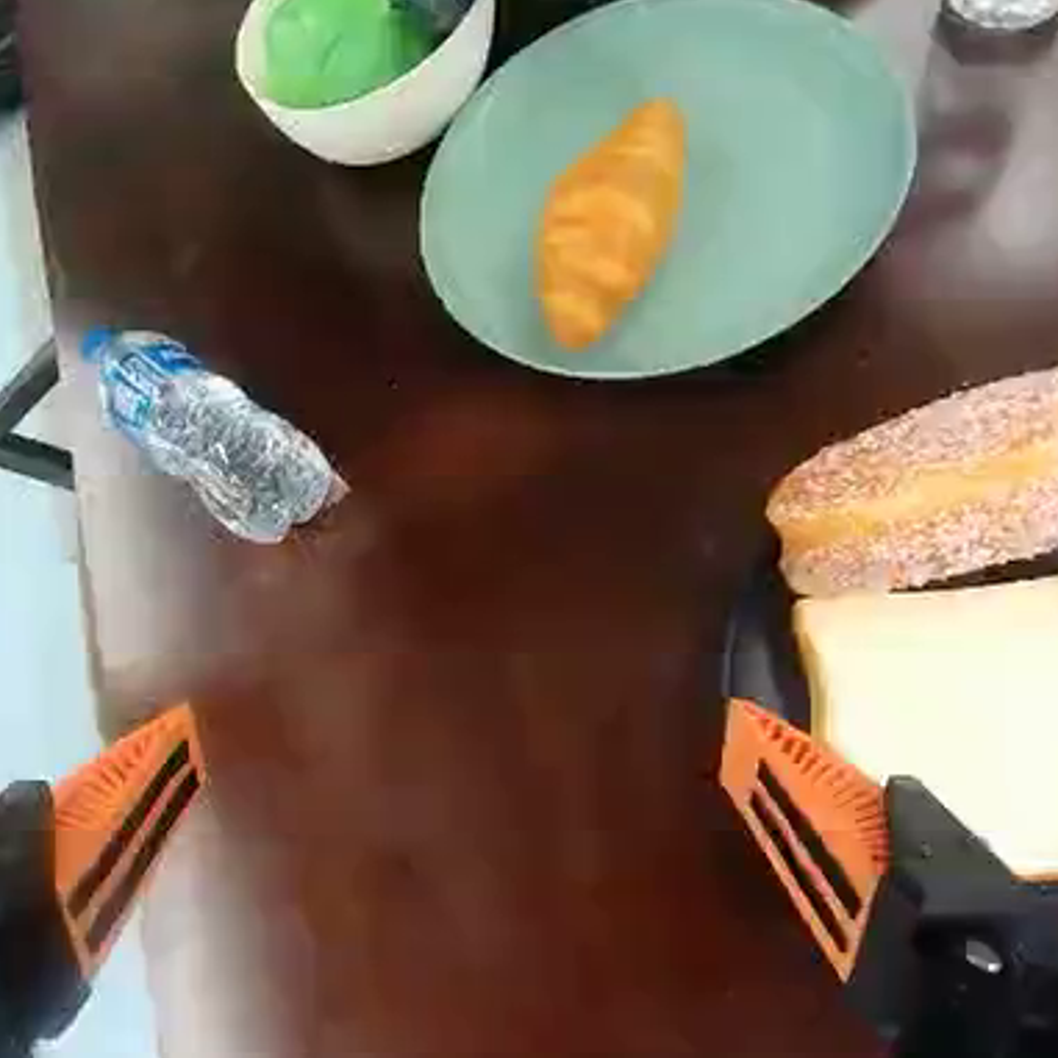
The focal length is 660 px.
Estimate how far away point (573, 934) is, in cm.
27.8
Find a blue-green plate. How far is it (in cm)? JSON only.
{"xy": [806, 126], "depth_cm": 34.2}
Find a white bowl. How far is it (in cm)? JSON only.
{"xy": [373, 115], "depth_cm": 38.0}
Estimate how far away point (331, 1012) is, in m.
0.298
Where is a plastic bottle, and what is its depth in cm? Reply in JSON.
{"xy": [212, 440], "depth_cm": 34.1}
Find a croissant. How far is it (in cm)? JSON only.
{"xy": [609, 220], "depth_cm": 32.4}
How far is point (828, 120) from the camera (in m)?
0.338
